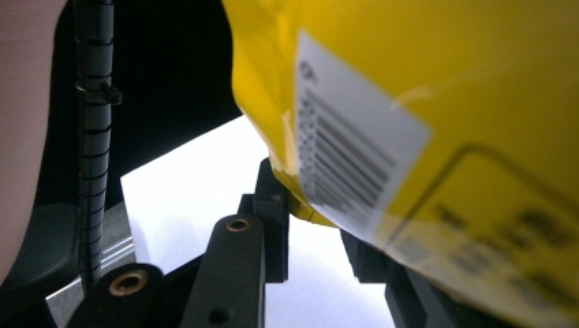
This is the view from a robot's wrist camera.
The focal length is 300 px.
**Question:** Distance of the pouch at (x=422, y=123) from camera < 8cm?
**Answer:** yes

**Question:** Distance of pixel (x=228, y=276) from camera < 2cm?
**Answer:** no

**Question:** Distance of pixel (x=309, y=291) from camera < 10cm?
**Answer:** no

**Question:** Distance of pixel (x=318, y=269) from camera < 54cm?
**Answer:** yes

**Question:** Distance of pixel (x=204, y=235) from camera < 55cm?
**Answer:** yes

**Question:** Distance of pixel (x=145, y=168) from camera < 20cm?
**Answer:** no

